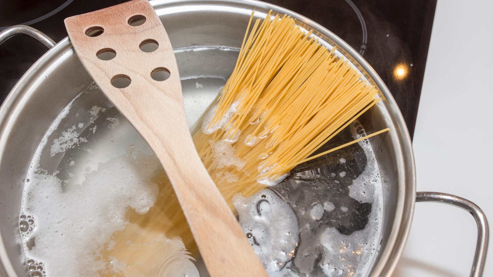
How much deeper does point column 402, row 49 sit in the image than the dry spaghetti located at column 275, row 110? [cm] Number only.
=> 6.3
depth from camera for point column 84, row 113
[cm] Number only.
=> 30.0
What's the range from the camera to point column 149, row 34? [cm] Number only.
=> 27.1
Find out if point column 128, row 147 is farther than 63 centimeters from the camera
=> no
